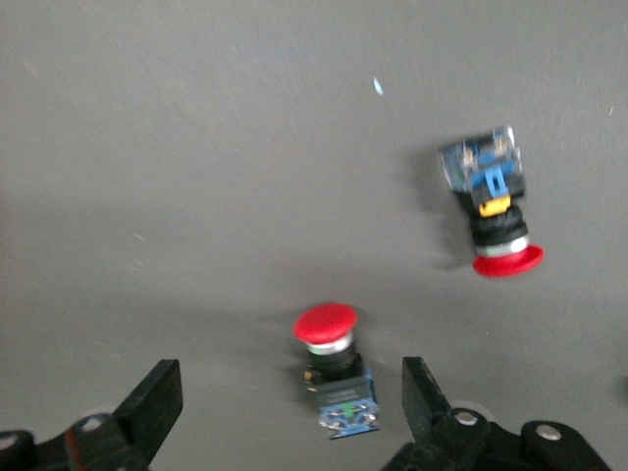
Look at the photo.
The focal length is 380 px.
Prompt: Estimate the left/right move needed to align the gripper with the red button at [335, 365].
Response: right 0.021 m

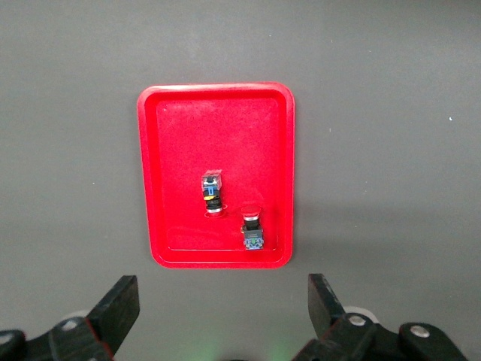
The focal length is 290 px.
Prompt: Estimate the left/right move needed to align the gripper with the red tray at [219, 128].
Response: left 0.033 m

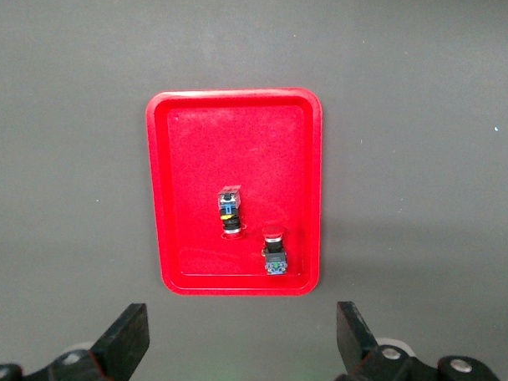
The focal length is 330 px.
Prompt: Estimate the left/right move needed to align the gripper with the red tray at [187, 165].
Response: left 0.115 m

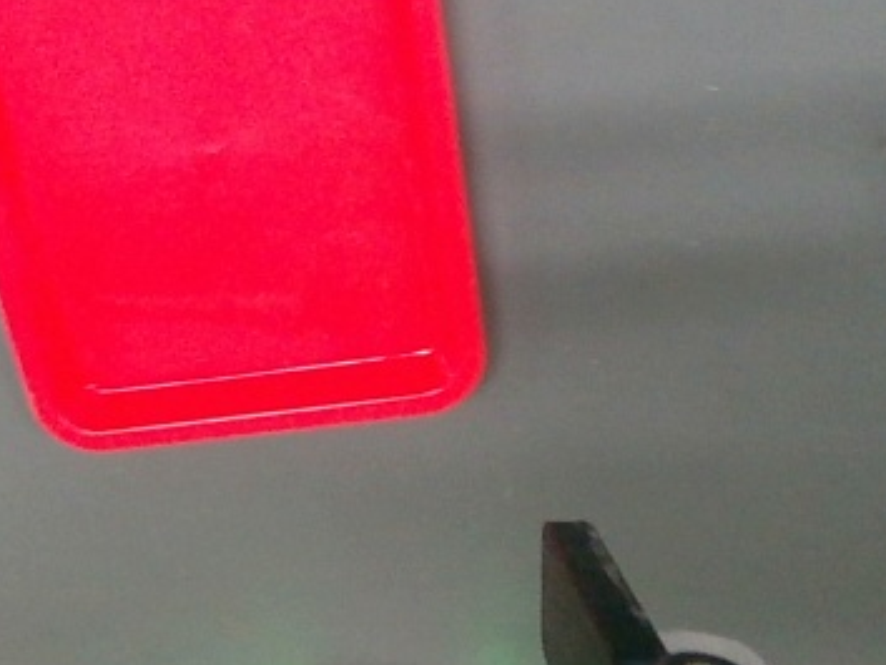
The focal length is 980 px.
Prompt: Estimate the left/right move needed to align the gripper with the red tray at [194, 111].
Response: left 0.061 m

